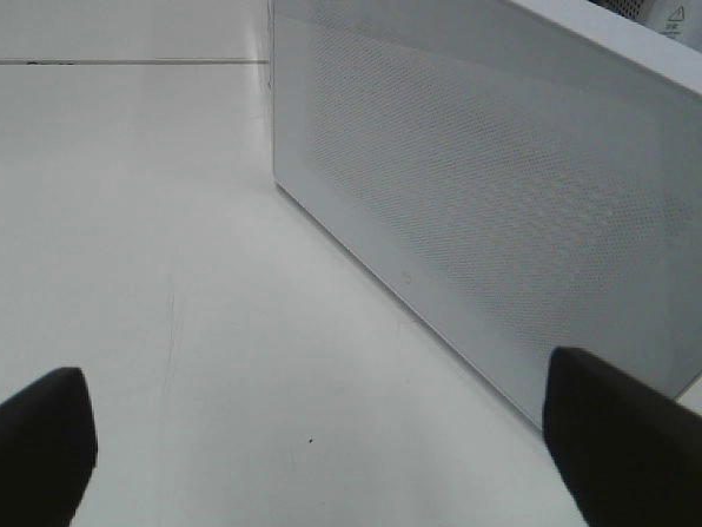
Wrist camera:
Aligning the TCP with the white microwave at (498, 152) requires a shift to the right.
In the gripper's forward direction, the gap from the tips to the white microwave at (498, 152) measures 211 mm.
